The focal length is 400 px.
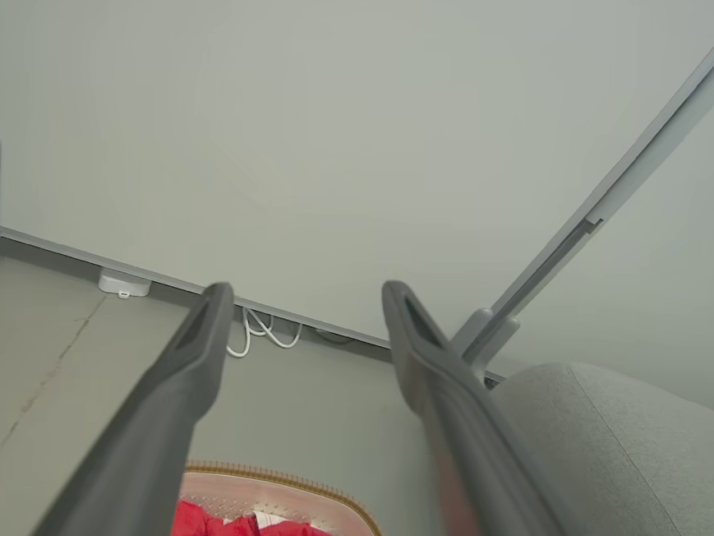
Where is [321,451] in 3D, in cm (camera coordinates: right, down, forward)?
(-6.2, 32.3, 70.6)

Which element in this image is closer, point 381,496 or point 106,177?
point 106,177

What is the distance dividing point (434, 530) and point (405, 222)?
52.7 cm

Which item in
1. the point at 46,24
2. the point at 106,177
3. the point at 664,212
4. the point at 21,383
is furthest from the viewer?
the point at 664,212

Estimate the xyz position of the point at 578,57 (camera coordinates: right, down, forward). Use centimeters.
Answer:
(33.4, -31.8, 62.2)

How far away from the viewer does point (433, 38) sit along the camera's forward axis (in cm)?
57.8

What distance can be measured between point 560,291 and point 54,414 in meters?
0.95

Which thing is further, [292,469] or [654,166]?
[654,166]

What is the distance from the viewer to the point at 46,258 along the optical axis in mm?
728

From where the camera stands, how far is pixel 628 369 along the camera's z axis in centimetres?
106.3

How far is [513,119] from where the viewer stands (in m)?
0.67

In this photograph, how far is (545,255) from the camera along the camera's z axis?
0.84 metres

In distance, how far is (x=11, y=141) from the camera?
0.56m

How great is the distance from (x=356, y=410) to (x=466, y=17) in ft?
2.31

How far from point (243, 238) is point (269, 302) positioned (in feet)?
0.51

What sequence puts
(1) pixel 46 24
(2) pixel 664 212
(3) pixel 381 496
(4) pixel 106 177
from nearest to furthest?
(1) pixel 46 24, (4) pixel 106 177, (3) pixel 381 496, (2) pixel 664 212

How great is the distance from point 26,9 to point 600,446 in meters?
0.94

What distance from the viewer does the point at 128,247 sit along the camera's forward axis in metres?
0.69

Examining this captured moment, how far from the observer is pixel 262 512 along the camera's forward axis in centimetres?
48.1

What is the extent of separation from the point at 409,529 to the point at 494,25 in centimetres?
79.1

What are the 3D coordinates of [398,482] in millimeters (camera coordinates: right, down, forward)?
(74, 386, 732)

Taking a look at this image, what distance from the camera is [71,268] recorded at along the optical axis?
29.24 inches

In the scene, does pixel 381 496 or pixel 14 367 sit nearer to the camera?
pixel 14 367
